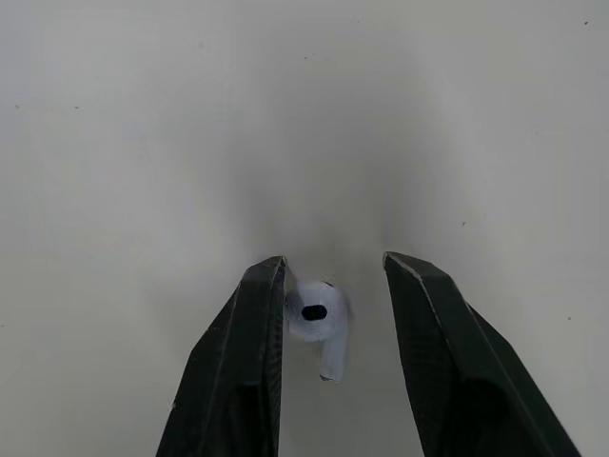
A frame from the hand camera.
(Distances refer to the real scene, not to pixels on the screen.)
Please compute the straight-line distance between the spot at pixel [181, 276] and the spot at pixel [162, 197]. Answer: ~2.2 centimeters
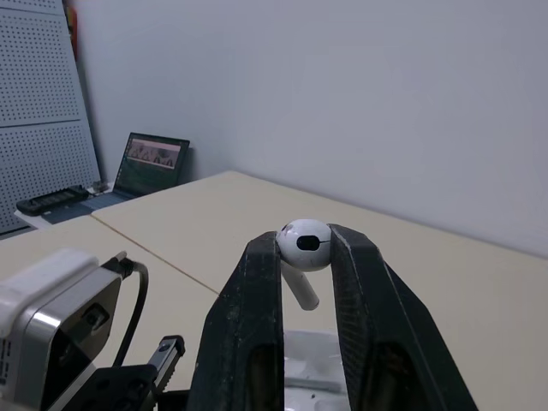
Please compute the straight-line distance between the spot at pixel [348, 383] and the spot at pixel [300, 243]. Answer: ~3.7 centimeters
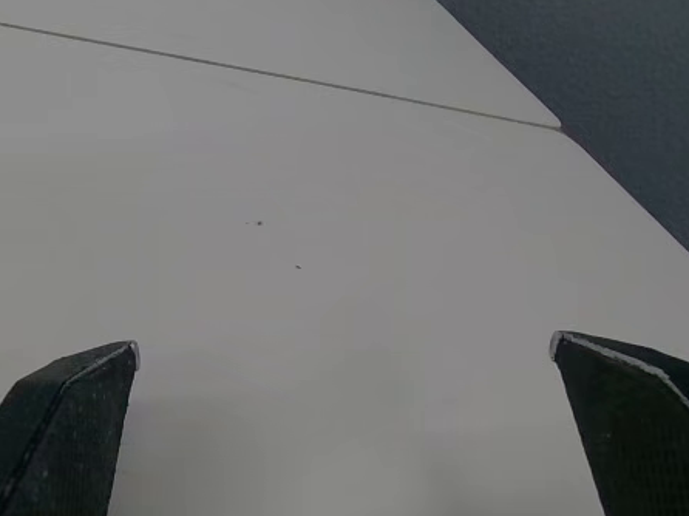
Please compute the straight-line distance between the spot at pixel [23, 504] and the spot at pixel [580, 359]. Answer: ~7.9 centimeters
